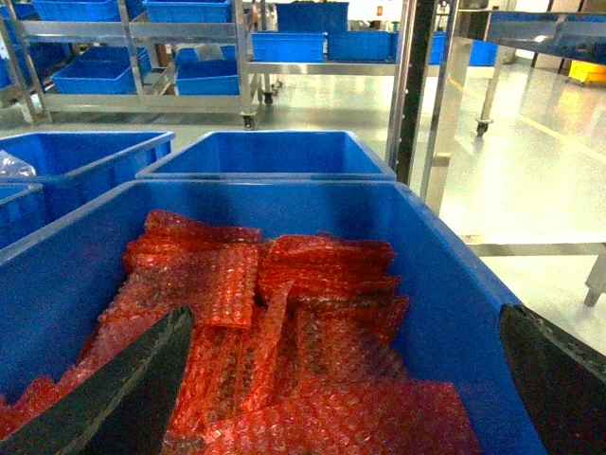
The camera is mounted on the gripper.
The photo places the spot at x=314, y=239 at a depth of 0.410 metres.
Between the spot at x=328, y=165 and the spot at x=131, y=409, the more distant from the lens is the spot at x=328, y=165.
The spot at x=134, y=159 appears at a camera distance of 0.704 metres.
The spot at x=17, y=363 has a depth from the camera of 0.267 metres.
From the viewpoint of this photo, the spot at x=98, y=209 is 0.378 metres away.
